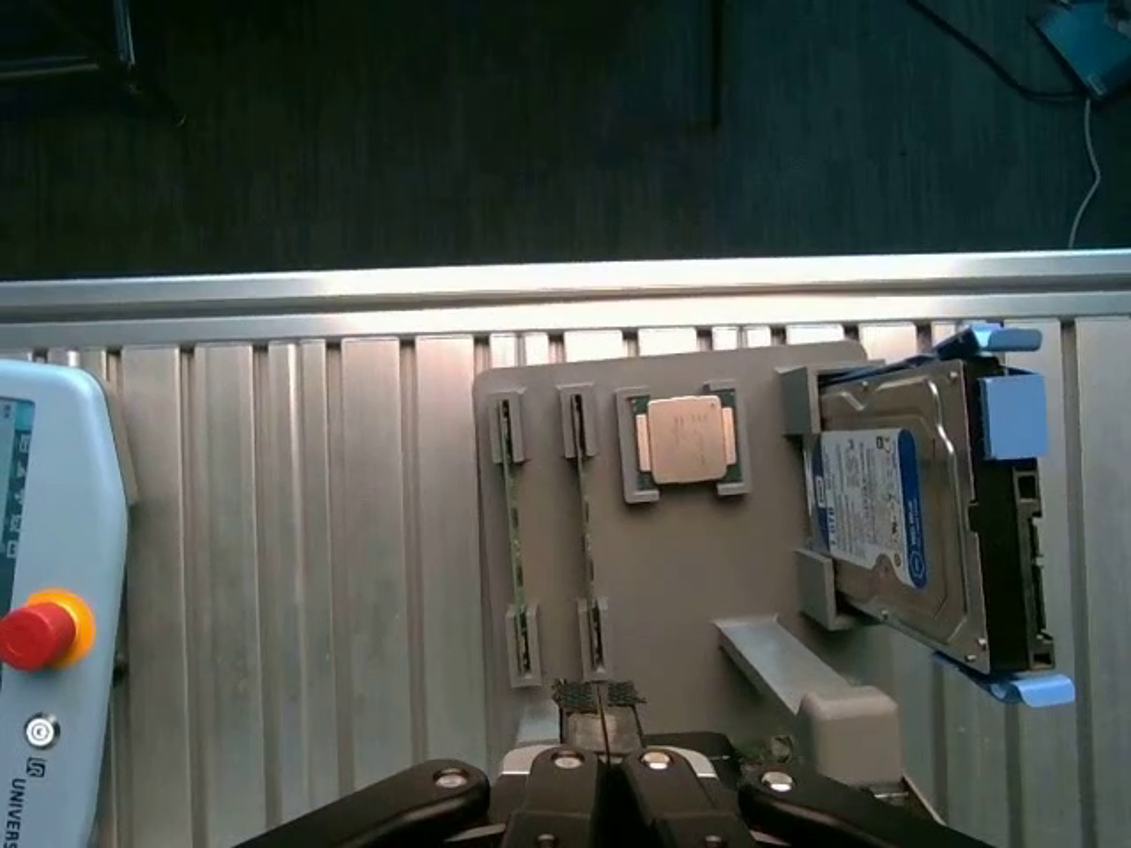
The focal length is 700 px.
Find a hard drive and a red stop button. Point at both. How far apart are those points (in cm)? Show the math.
Hard drive: at (925, 486), depth ≈ 24.4 cm
Red stop button: at (37, 631), depth ≈ 31.0 cm
Difference across the image ≈ 37.1 cm
Depth difference = 31.0 - 24.4 = 6.6 cm
Distance = √(difference across the image² + depth difference²) = √(37.1² + 6.6²) = 37.7 cm
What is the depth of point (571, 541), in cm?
36.4
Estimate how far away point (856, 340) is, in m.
0.377
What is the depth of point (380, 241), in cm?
121.7
